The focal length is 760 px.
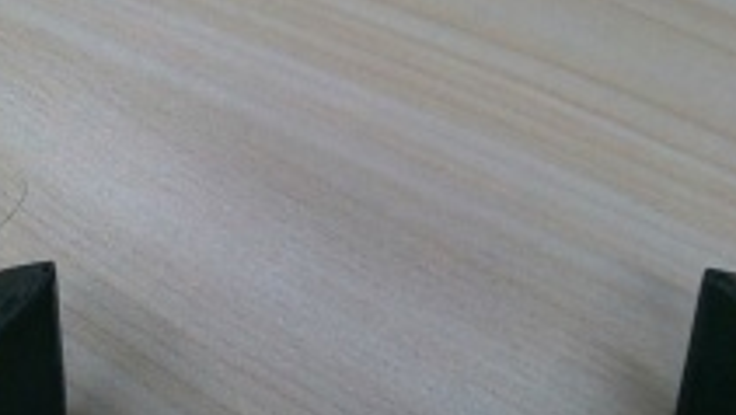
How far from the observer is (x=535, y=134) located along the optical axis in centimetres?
12.9

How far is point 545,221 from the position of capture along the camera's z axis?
0.393ft

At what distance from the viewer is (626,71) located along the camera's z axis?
0.451ft

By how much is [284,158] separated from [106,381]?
0.044 meters

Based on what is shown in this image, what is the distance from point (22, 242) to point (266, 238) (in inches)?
1.46

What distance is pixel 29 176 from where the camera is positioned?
0.381ft

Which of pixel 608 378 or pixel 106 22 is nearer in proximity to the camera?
pixel 608 378

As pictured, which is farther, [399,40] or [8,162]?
[399,40]

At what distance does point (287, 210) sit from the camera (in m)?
0.117

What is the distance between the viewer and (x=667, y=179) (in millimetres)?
126

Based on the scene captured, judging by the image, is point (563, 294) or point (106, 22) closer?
point (563, 294)

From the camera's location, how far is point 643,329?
0.365 ft

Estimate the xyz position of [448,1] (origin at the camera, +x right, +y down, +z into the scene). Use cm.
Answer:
(1.4, -3.8, 14.3)

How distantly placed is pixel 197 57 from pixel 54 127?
0.090ft

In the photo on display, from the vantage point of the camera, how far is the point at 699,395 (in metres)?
0.094

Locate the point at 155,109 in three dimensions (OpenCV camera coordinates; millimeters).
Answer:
(-36, -16, 125)

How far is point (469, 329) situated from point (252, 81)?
0.183 ft

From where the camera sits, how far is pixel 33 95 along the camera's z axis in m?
0.125

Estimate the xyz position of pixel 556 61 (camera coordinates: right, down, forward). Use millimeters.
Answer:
(32, -25, 138)

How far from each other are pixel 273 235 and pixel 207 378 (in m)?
0.024

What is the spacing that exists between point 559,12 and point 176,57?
0.070 metres
